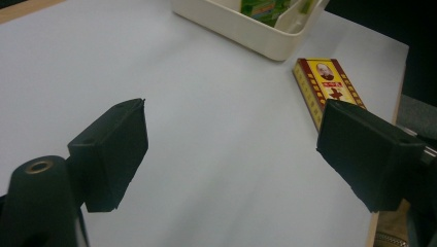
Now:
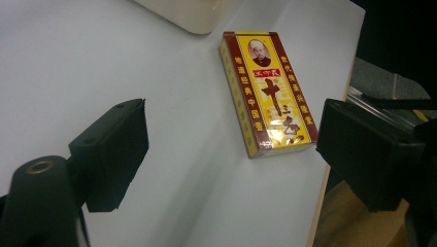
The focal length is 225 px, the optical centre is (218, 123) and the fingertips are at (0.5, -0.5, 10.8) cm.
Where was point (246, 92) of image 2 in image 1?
[318, 95]
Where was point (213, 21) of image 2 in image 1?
[289, 51]
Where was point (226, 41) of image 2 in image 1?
[299, 64]
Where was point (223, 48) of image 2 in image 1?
[297, 69]
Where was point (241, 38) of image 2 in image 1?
[311, 62]
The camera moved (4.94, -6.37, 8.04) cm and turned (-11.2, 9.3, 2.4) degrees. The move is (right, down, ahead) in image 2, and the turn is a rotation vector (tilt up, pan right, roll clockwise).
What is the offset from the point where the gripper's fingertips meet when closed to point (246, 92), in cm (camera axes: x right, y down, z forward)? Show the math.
Same point in image 1: (318, 95)
Lens distortion: small
With the camera's turn undone = (318, 95) rotated by (11.2, -9.3, -2.4) degrees = (278, 48)
Shift in y = 48 - 92 = -44 px
Pixels from centre = 48 - 123 = -75 px
Depth = (focal length · move down - pixels from centre · move ahead) / shift = (225 · (-6.37) - (-75) · 8.04) / (-44) = (-1433.25 - (-603)) / (-44) = -830.25 / (-44) = 18.9 cm
Right of the camera = (x - centre x) · depth / focal length = (246 - 218) · 18.9 / 225 = 2.4 cm
Down from the camera = (y - centre y) · depth / focal length = (92 - 123) · 18.9 / 225 = -2.6 cm
Offset = (right, down, depth) - fingertips = (2.4, -2.6, 18.9) - (0.5, -0.5, 10.8) = (1.9, -2.1, 8.1) cm
Is that point where the fingertips would close? no
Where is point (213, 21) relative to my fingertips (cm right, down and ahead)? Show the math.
Same point in image 1: (289, 51)
Lens distortion: small
With the camera's turn undone = (289, 51) rotated by (11.2, -9.3, -2.4) degrees = (251, 0)
Shift in x = 251 - 213 = 38 px
Pixels from centre = 251 - 218 = 33 px
Depth = (focal length · move right - pixels from centre · move ahead) / shift = (225 · 4.94 - 33 · 8.04) / 38 = (1111.5 - 265.32) / 38 = 846.18 / 38 = 22.3 cm
Right of the camera = (x - centre x) · depth / focal length = (213 - 218) · 22.3 / 225 = -0.5 cm
Down from the camera = (y - centre y) · depth / focal length = (21 - 123) · 22.3 / 225 = -10.1 cm
Offset = (right, down, depth) - fingertips = (-0.5, -10.1, 22.3) - (0.5, -0.5, 10.8) = (-1.0, -9.6, 11.5) cm
Is that point where the fingertips would close? no
